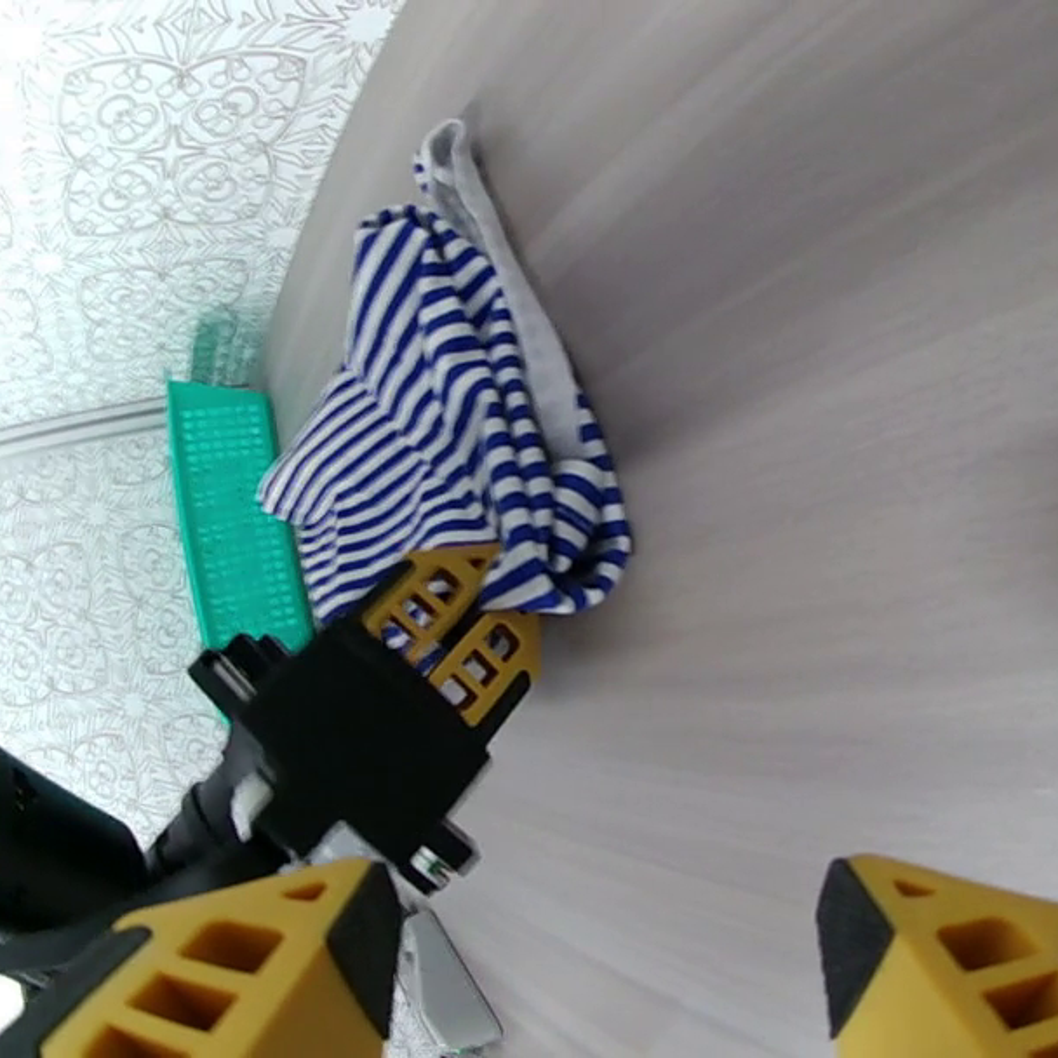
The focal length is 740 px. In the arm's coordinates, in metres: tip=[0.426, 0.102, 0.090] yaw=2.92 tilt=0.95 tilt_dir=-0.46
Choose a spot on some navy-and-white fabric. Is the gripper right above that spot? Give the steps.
Navy-and-white fabric: at (448, 373)
Where the gripper would land: (941, 718)
Offset right in the picture ≈ -0.151 m
Offset up in the picture ≈ 0.059 m
Picture right, in the arm's axes = (cos(yaw), sin(yaw)) = (cos(2.92), sin(2.92)) = (-0.976, 0.220)
Picture up, in the arm's axes = (-sin(yaw), cos(yaw)) = (-0.220, -0.976)
Move = offset right * picture right + offset up * picture up = -0.151 * (-0.976, 0.220) + 0.059 * (-0.220, -0.976) = (0.134, -0.091) m
New position = tip + move = (0.426, 0.102) + (0.134, -0.091) = (0.560, 0.011) m
Distance to move = sqrt(0.134^2 + (-0.091)^2) = 0.162 m
Lined up (within 0.02 m)? 0.162 >= 0.02, so no
